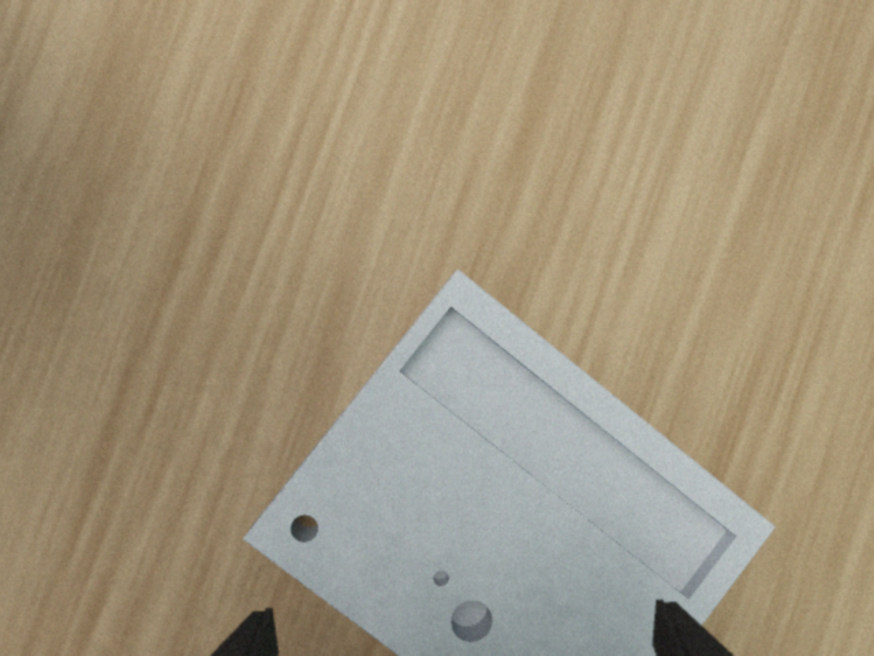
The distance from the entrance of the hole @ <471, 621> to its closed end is 1.2 centimeters.
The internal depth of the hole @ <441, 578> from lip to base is 0.6 centimeters.
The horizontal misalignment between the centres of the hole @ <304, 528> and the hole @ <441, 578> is 4.8 centimeters.
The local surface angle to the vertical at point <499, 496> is 90 degrees.
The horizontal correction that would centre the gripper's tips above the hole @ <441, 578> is 2.0 centimeters.
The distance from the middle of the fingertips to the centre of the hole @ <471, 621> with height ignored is 3.7 centimeters.
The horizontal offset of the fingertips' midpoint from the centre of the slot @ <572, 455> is 5.0 centimeters.
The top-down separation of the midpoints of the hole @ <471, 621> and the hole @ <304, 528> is 6.3 centimeters.
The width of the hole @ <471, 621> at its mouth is 1.4 centimeters.
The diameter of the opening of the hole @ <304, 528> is 0.9 centimeters.
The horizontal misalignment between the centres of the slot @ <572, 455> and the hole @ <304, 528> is 9.1 centimeters.
